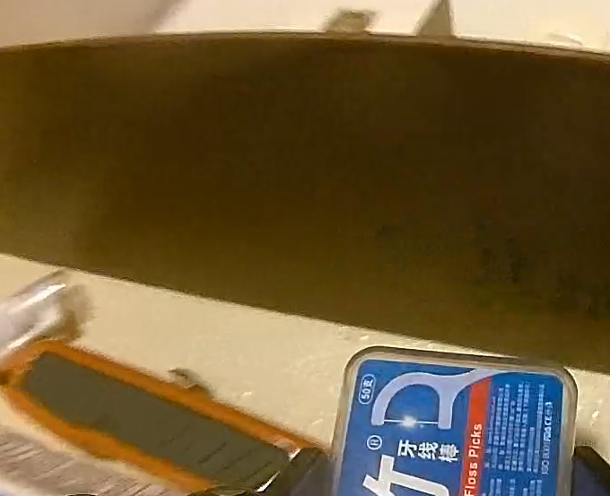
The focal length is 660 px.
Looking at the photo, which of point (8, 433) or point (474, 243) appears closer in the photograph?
point (474, 243)

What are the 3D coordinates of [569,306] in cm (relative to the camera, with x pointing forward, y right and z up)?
(16.6, 6.9, -1.5)

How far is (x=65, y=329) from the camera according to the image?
0.258 metres

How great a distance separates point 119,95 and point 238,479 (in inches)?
4.42

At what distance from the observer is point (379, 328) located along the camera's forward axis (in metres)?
0.220

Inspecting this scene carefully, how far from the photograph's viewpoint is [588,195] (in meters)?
0.130

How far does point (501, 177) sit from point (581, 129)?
0.94 inches

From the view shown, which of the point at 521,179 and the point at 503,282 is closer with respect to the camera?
the point at 521,179

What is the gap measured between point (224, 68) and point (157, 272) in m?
0.125

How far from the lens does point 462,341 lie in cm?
20.7

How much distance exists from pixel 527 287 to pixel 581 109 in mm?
66

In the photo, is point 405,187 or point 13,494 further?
point 13,494

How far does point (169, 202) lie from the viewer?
7.89 inches

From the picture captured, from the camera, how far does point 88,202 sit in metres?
0.221

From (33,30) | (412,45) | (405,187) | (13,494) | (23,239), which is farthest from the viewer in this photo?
(33,30)

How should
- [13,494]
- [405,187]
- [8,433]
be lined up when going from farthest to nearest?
[8,433] > [13,494] > [405,187]

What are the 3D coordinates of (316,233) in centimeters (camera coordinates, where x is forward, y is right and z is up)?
(18.4, 0.3, 0.4)

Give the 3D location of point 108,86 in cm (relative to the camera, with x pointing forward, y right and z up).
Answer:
(16.1, -5.0, 4.0)

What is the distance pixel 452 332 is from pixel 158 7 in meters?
0.292

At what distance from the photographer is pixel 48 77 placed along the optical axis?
16.8 centimetres

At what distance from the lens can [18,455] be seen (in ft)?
0.694

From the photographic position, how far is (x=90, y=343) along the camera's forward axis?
0.257m
